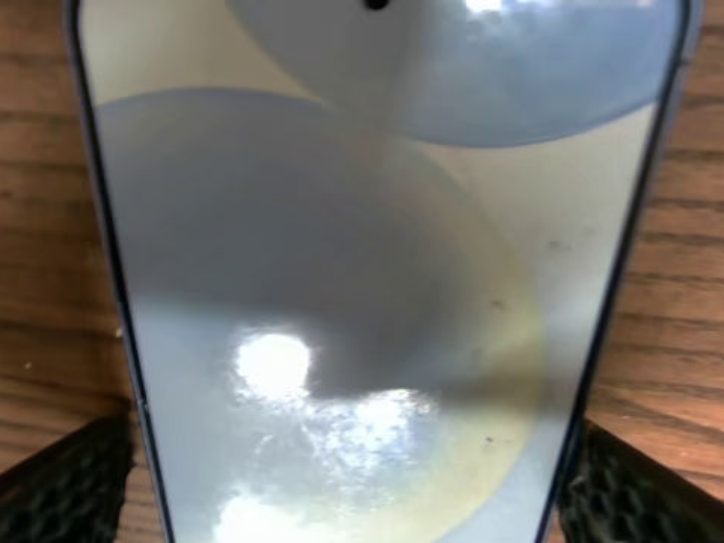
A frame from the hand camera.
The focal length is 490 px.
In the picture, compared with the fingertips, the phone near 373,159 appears higher.
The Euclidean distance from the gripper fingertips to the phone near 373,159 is 56 millimetres.
